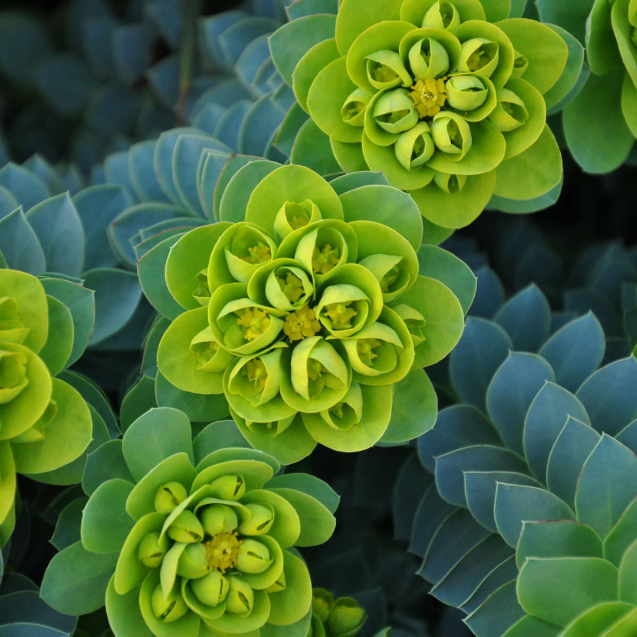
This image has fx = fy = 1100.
Question: Estimate the true distance between the leaf rosette at [302, 318] and the flower bud at [414, 146]. Round it.
Answer: 5 centimetres

Question: Where along the depth axis is the flower bud at [414, 146], counting from the camera? Round it.
Answer: 27 centimetres

Question: Tell me the distance between the camera and the leaf rosette at [302, 318]. Round it.
Answer: 25 centimetres

Question: Can you measure the surface at [234, 361] to the yellow flower center at [223, 551]? Round it.
Answer: 4 centimetres

Question: How far is the yellow flower center at [223, 551] from me, looking through this camera? Round it.
Answer: 25 centimetres

